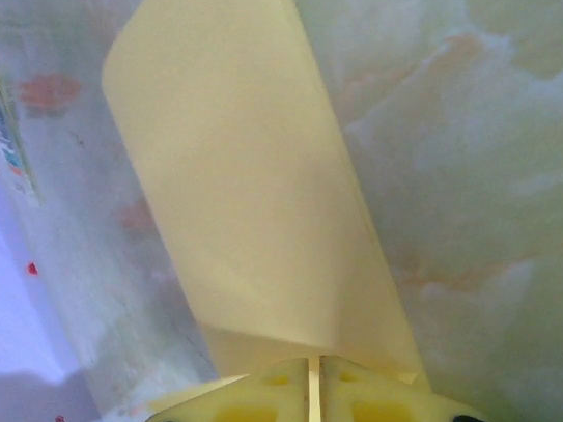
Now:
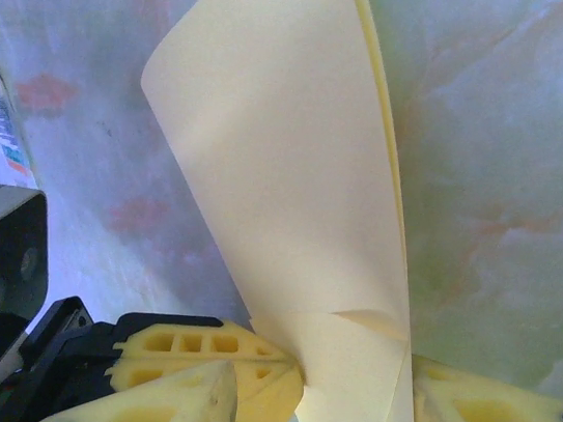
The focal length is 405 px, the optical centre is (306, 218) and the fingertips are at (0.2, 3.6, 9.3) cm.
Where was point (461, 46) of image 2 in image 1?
[369, 79]
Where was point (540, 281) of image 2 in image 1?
[461, 344]
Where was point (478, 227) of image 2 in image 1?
[399, 278]
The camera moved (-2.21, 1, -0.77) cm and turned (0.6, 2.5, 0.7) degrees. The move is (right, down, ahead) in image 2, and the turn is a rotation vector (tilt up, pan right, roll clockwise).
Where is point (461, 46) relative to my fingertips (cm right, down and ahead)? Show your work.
In image 1: (369, 79)
Lens distortion: small
Without the rotation = (369, 79) rotated by (-0.6, -2.5, -0.7) degrees = (349, 84)
Parallax in x = 349 − 461 = -112 px
Pixels from centre = 349 − 306 = 43 px
Depth = (focal length × move right − pixels from centre × move ahead) ÷ parallax = (405 × (-2.21) − 43 × (-0.77)) ÷ (-112) = (-895.05 − (-33.11)) ÷ (-112) = -861.94 ÷ (-112) = 7.7 cm
Right of the camera = (x − centre x) × depth ÷ focal length = (461 − 306) × 7.7 ÷ 405 = 2.9 cm
Down from the camera = (y − centre y) × depth ÷ focal length = (46 − 218) × 7.7 ÷ 405 = -3.3 cm
From the fingertips = (right, down, depth) − fingertips = (2.9, -3.3, 7.7) − (0.2, 3.6, 9.3) = (2.7, -6.9, -1.6) cm
If I closed now, would that point be between the fingertips? no
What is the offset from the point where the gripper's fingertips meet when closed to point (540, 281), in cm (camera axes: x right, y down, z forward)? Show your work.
In image 1: (461, 344)
Lens distortion: small
Without the rotation = (461, 344) rotated by (-0.6, -2.5, -0.7) degrees = (443, 345)
Parallax in x = 443 − 540 = -97 px
Pixels from centre = 443 − 306 = 137 px
Depth = (focal length × move right − pixels from centre × move ahead) ÷ parallax = (405 × (-2.21) − 137 × (-0.77)) ÷ (-97) = (-895.05 − (-105.49)) ÷ (-97) = -789.56 ÷ (-97) = 8.1 cm
Right of the camera = (x − centre x) × depth ÷ focal length = (540 − 306) × 8.1 ÷ 405 = 4.7 cm
Down from the camera = (y − centre y) × depth ÷ focal length = (281 − 218) × 8.1 ÷ 405 = 1.3 cm
From the fingertips = (right, down, depth) − fingertips = (4.7, 1.3, 8.1) − (0.2, 3.6, 9.3) = (4.5, -2.3, -1.2) cm
If I closed now, would that point be between the fingertips? no
